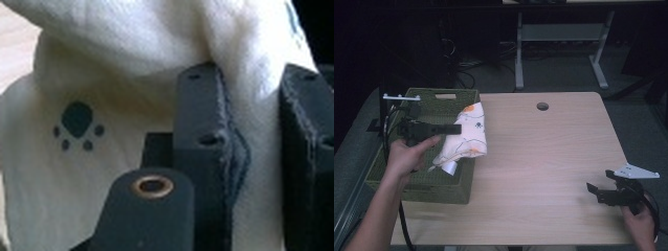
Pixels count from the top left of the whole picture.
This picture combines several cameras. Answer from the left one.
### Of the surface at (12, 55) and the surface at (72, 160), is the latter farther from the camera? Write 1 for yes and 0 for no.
0

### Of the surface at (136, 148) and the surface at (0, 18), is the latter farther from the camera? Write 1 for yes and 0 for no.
1

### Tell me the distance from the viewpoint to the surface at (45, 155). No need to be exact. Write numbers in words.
one hundred forty-four millimetres

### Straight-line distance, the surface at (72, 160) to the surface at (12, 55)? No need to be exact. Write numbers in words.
two hundred fifty-three millimetres

